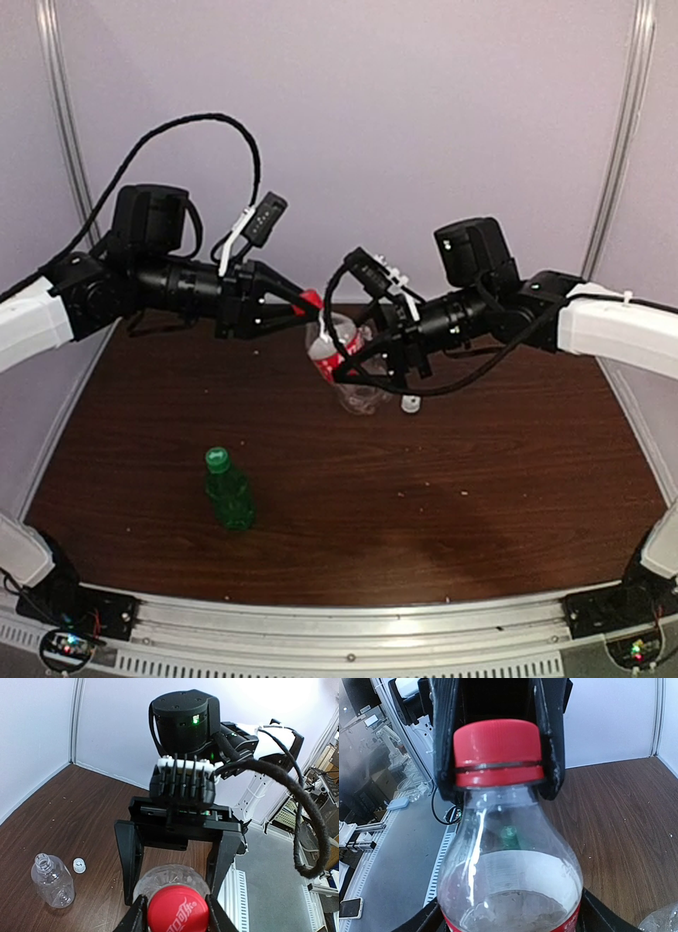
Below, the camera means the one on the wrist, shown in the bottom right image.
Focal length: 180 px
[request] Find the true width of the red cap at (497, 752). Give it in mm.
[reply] 19 mm
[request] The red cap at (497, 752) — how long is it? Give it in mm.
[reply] 27 mm
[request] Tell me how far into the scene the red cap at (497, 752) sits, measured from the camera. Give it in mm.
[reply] 47 mm
